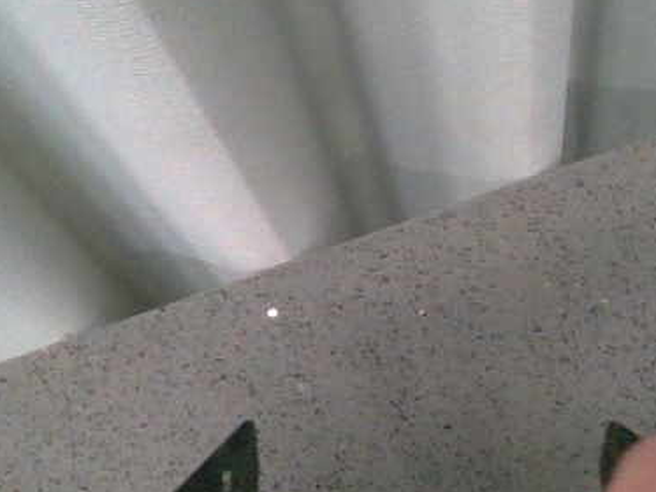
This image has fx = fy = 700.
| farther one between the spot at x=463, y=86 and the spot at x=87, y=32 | spot at x=463, y=86 |
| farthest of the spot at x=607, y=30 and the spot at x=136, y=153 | spot at x=607, y=30 |
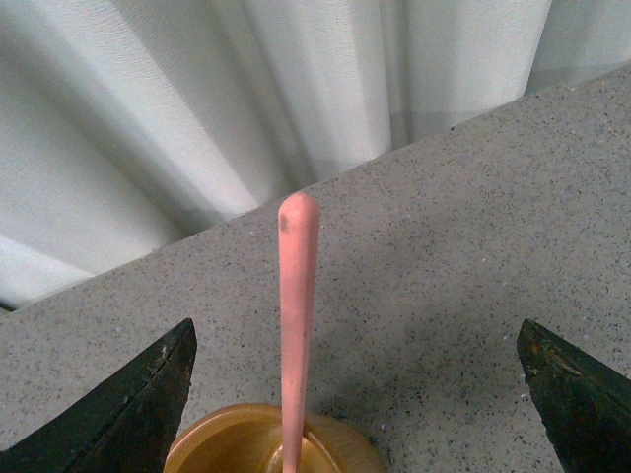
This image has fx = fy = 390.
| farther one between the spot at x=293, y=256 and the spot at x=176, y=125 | spot at x=176, y=125 |
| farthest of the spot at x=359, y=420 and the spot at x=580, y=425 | spot at x=359, y=420 |
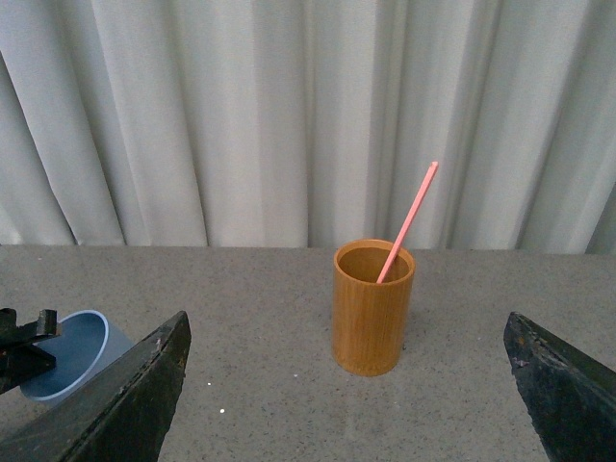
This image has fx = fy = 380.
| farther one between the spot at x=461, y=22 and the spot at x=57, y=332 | spot at x=461, y=22 |
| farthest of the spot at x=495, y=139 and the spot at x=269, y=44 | spot at x=495, y=139 |
